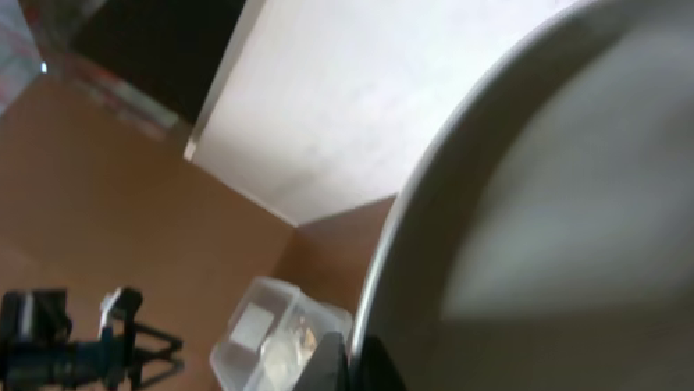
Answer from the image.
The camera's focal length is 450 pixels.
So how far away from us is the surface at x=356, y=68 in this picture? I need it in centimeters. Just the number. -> 57.2
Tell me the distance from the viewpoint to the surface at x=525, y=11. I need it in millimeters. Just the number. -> 395
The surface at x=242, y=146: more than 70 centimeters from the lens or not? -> Yes
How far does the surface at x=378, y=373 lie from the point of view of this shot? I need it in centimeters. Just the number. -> 7.4
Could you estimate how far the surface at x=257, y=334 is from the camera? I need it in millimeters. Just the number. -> 939
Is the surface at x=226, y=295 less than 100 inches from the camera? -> Yes
